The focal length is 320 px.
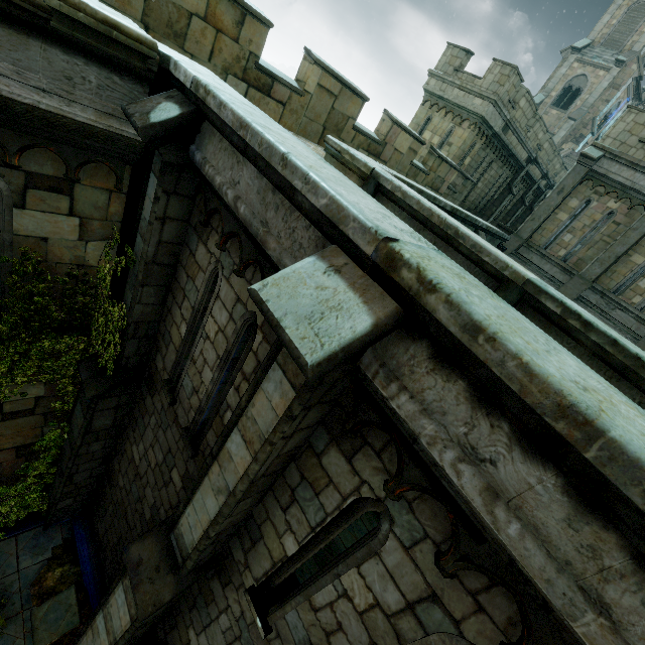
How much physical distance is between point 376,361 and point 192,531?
3.37m

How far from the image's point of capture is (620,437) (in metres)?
1.27

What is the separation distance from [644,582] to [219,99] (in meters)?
4.44

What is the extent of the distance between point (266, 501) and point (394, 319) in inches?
110

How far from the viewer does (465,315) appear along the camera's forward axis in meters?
1.64

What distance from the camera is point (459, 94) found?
616 inches

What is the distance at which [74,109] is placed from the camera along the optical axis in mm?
3684

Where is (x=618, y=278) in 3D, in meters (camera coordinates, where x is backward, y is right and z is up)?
(-12.95, 11.87, 1.76)

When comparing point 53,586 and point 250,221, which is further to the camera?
point 53,586

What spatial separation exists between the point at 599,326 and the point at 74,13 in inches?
254

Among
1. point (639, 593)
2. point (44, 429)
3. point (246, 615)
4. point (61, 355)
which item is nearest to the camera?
point (639, 593)

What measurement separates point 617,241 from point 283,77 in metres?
13.7

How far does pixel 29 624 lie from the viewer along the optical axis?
6723 millimetres

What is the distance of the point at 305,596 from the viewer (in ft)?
10.4

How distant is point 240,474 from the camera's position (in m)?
3.04

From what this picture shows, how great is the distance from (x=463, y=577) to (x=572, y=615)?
71 cm

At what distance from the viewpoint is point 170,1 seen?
20.2 ft

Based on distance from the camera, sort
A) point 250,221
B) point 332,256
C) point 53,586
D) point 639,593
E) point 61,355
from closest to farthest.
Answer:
point 639,593 → point 332,256 → point 250,221 → point 61,355 → point 53,586

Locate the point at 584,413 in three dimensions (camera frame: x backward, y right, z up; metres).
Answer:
(-1.33, 1.08, -0.38)

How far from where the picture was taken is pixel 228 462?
125 inches

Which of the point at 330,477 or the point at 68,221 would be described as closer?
the point at 330,477

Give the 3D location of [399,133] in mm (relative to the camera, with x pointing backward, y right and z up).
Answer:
(-11633, 2781, 6816)

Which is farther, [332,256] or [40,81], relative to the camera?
[40,81]
